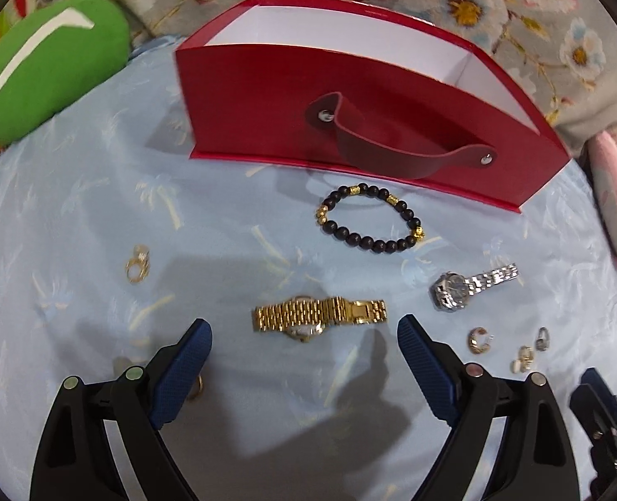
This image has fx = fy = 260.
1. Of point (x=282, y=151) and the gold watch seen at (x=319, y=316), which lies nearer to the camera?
the gold watch seen at (x=319, y=316)
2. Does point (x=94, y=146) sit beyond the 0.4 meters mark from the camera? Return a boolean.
false
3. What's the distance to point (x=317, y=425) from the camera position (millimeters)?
100 millimeters
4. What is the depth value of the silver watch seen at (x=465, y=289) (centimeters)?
14.3 centimeters
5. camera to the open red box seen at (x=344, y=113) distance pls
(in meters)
0.123 meters
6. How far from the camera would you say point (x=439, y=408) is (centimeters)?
6.7 centimeters
